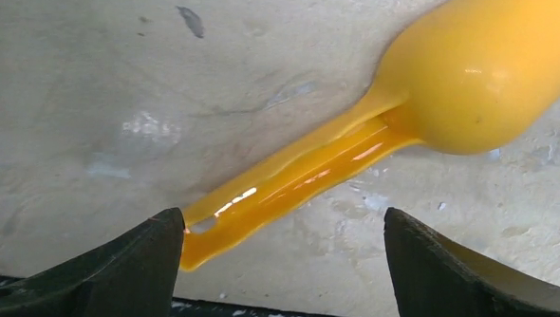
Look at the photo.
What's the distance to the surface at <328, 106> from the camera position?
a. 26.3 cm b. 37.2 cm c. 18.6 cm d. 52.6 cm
c. 18.6 cm
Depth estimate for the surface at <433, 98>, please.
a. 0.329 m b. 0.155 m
b. 0.155 m
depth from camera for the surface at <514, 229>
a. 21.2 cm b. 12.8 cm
a. 21.2 cm
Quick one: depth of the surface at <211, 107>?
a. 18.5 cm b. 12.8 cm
a. 18.5 cm
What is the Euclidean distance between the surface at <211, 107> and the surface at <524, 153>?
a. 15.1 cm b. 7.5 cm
a. 15.1 cm
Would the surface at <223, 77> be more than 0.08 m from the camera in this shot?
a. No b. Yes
b. Yes
